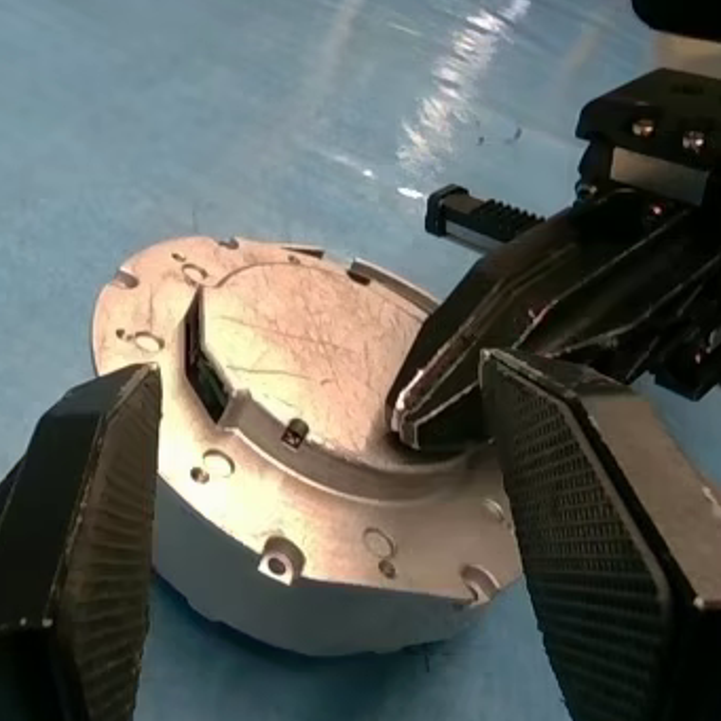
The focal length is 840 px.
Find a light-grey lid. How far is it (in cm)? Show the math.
Position in the image: (297, 337)
Edges: (242, 239), (367, 652)
Size in pixels = √((367 − 242)² + (652 − 239)²) = 432 px
True size ≈ 8.7 cm
Depth = focal length × true size / size in pixels = 840 × 8.7 / 432 = 16.9 cm
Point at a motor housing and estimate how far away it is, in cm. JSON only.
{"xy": [275, 559], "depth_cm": 12.7}
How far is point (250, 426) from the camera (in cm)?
14.0
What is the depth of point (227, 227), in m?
0.265
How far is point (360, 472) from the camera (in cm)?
13.7
